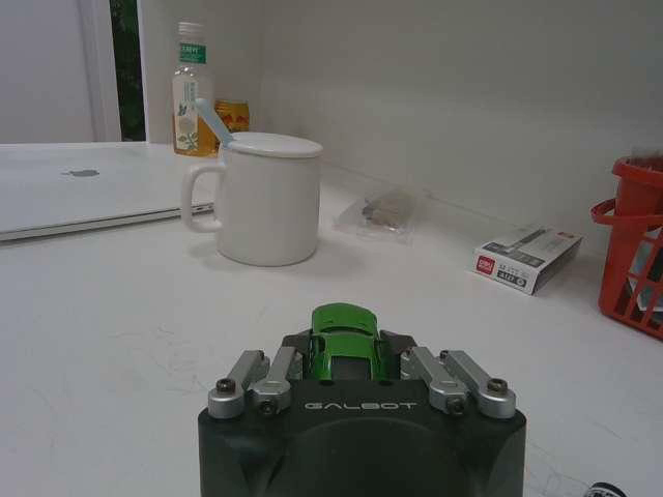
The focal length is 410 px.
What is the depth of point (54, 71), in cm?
182.6
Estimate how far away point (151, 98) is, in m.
0.726
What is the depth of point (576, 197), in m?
0.457
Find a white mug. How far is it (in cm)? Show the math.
Location: (260, 200)
Edge pixels: (181, 195), (318, 201)
Span in the image = √((318 - 181)² + (201 - 195)²) = 137 px
Actual span ≈ 10.8 cm
Distance = focal length · actual span / span in the image = 410 · 10.8 / 137 = 32.3 cm
